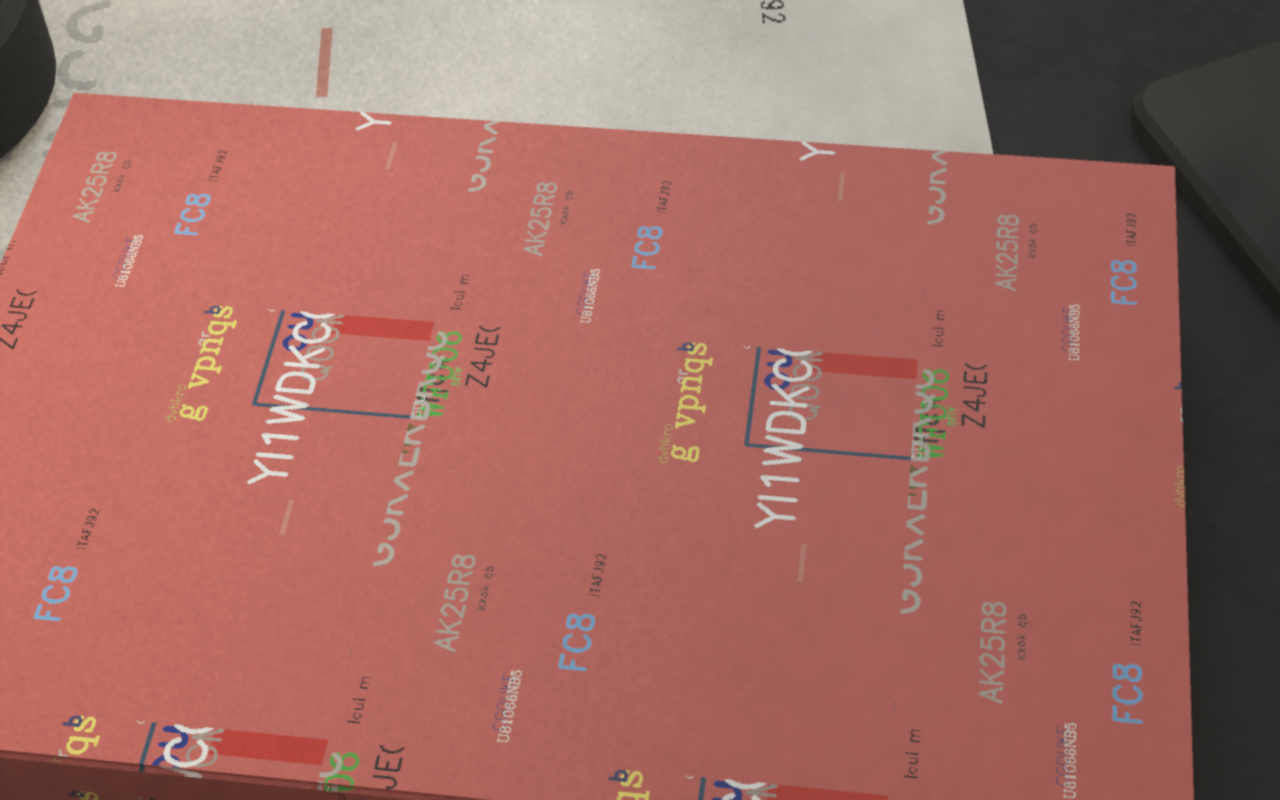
(1) Which of these two is further from the camera: pixel (1035, 208), pixel (55, 60)?
Solution: Pixel (55, 60).
(2) Which of these two is further from the camera: pixel (49, 52), pixel (231, 486)?
Solution: Pixel (49, 52).
(3) Which of these two is further from the camera: pixel (414, 245), pixel (975, 626)?
Solution: Pixel (414, 245).
